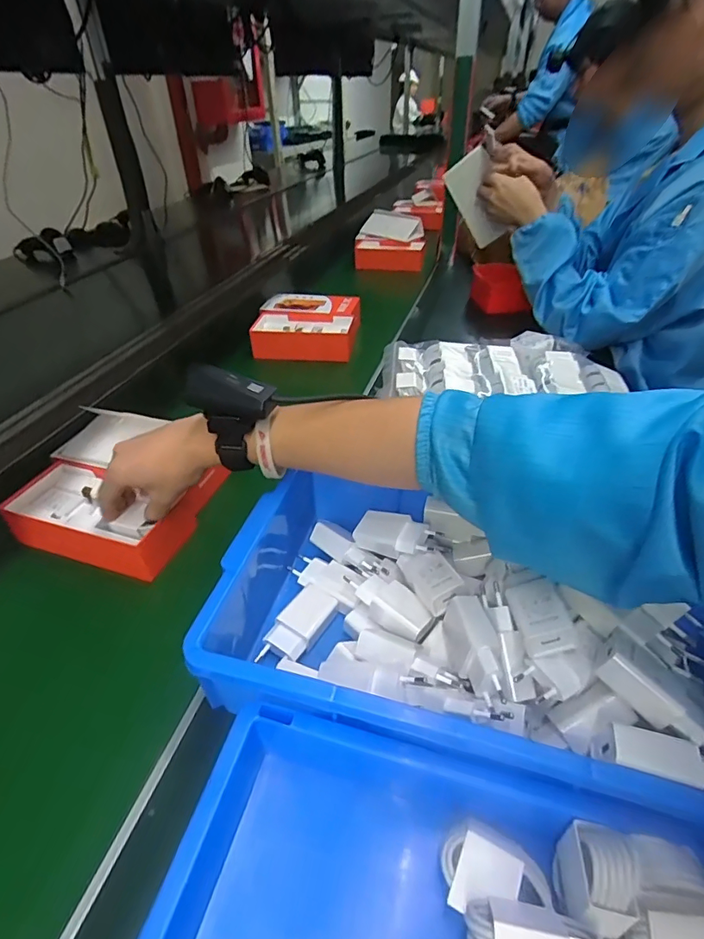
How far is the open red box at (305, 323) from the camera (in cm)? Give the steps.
Endpoints: (250, 327), (358, 330)
True size ~ 20.3 cm
Size in pixels = sqrt((358 - 250)**2 + (330 - 327)**2) = 108 px
Focal length ~ 480 px
Depth = focal length * true size / size in pixels = 480 * 20.3 / 108 = 90.2 cm
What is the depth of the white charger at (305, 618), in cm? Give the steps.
Endpoints: (326, 592), (275, 653)
True size ~ 7.0 cm
Size in pixels = sqrt((326 - 275)**2 + (653 - 592)**2) = 80 px
Depth = focal length * true size / size in pixels = 480 * 7.0 / 80 = 42.0 cm
